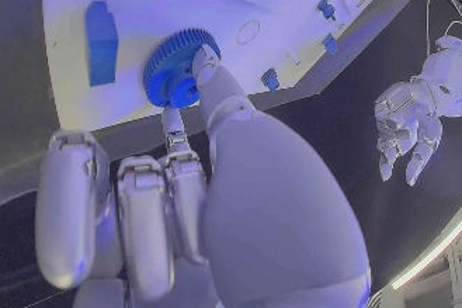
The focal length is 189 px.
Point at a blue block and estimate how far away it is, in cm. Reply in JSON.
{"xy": [100, 43], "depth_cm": 5.9}
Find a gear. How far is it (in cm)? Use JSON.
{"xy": [177, 67], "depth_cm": 11.9}
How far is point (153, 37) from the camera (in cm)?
10.3
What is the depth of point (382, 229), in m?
0.805
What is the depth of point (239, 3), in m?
0.119
